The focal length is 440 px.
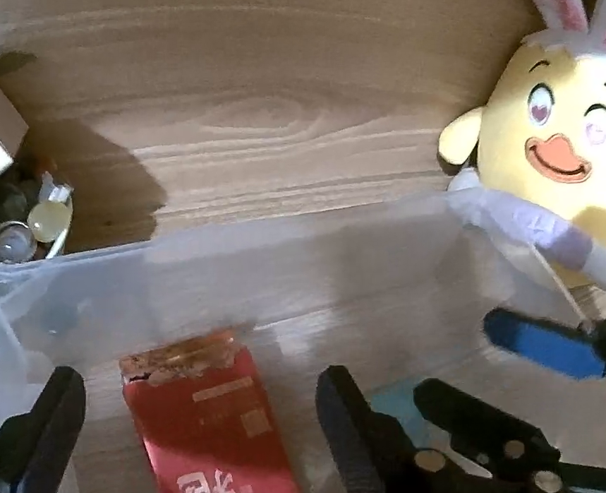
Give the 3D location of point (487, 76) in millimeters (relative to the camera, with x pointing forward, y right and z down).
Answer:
(314, 158, -136)

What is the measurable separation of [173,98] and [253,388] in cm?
16.1

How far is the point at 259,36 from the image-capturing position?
22.2cm

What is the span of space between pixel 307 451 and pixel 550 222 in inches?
7.46

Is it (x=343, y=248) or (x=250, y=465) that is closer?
(x=250, y=465)

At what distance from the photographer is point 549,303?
202 mm

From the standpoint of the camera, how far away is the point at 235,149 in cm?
27.0

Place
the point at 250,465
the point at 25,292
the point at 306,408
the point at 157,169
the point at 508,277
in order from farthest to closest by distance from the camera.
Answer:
the point at 157,169
the point at 508,277
the point at 306,408
the point at 250,465
the point at 25,292

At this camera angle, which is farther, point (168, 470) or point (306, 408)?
point (306, 408)

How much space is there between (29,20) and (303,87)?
164mm

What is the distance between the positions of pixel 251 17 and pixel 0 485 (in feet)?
0.760

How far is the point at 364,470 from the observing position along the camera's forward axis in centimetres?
8.2

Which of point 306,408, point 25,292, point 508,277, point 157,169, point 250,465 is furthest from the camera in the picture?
point 157,169

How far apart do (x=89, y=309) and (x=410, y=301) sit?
18.8cm

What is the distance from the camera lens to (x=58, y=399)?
0.082 metres

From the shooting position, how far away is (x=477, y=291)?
254 millimetres

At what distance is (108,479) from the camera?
5.96 inches

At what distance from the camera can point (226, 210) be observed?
29.2cm

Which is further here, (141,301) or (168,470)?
(141,301)

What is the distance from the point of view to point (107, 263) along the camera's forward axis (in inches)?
5.66

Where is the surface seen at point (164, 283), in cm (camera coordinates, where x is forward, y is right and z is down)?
(16.4, -5.5, 1.5)

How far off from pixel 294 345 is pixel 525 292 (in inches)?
5.19

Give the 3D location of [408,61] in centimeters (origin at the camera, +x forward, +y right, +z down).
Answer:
(27.6, 7.9, -12.6)
